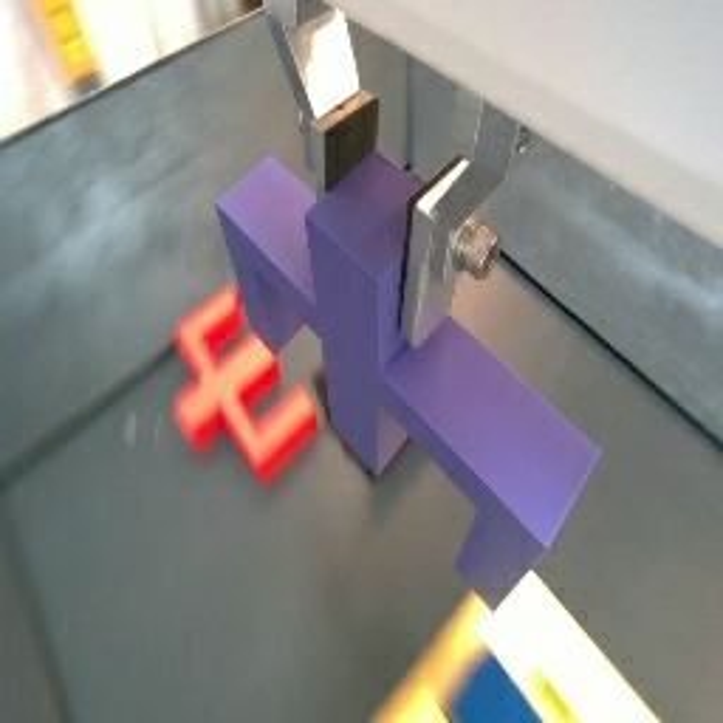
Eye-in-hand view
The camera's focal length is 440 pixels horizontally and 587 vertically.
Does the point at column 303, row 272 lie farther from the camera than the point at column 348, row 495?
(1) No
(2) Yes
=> 1
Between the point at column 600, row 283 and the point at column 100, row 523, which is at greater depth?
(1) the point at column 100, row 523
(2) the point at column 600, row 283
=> 2
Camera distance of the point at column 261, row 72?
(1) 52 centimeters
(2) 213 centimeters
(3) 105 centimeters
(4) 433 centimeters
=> 1
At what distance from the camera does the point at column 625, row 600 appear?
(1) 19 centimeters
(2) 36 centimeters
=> 2
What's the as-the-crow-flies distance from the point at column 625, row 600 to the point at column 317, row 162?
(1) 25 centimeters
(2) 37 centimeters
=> 2
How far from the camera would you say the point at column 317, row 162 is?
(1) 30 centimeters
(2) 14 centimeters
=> 2
